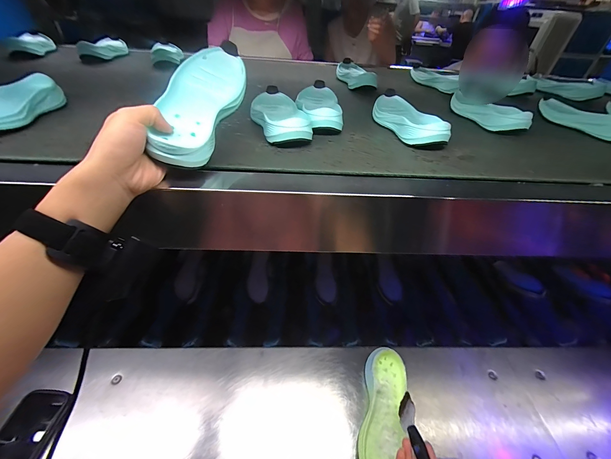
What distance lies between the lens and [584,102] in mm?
715

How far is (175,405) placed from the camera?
50.0 cm

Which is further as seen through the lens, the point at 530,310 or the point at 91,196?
the point at 530,310

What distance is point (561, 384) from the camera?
0.57m

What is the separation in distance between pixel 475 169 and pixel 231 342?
1.966ft

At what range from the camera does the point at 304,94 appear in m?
0.52

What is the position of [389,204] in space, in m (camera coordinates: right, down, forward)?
(0.223, -0.066, 0.695)

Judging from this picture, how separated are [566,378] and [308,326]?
1.937 ft

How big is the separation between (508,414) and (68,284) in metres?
0.75

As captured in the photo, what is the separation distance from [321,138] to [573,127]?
52.6cm

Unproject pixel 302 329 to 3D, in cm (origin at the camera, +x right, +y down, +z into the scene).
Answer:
(-0.9, 26.0, 68.6)

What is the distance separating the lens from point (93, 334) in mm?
654

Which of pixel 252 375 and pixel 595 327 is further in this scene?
pixel 595 327

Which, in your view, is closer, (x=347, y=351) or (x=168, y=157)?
(x=168, y=157)

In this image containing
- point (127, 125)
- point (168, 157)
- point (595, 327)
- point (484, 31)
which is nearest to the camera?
point (127, 125)

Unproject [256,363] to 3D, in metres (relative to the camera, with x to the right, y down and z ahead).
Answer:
(-0.106, 0.287, 0.564)

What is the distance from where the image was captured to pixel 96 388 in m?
0.52

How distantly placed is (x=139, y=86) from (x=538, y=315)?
3.870 ft

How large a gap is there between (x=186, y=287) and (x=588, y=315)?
44.49 inches

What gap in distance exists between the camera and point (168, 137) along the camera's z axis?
0.942 ft

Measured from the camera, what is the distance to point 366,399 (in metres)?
0.52

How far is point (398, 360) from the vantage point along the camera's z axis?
55.3 centimetres

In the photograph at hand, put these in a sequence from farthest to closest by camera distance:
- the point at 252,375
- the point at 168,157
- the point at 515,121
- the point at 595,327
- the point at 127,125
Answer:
the point at 595,327, the point at 252,375, the point at 515,121, the point at 168,157, the point at 127,125
